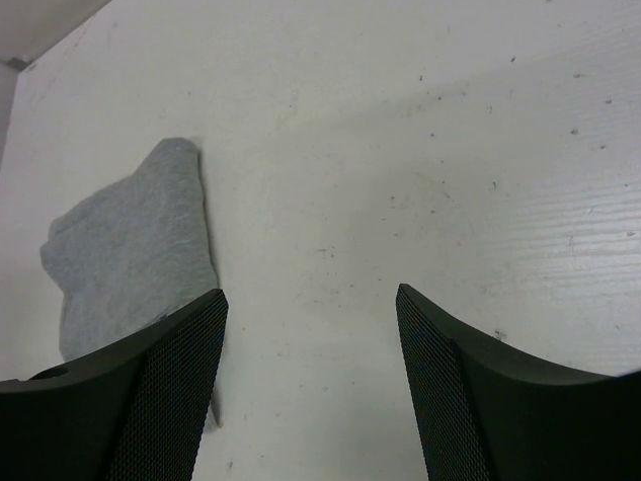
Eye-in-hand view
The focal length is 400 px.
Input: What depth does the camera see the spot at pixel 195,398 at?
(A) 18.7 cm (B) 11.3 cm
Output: (B) 11.3 cm
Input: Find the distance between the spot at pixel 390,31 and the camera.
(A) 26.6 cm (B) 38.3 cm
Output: (A) 26.6 cm
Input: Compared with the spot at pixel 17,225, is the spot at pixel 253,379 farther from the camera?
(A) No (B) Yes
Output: (A) No
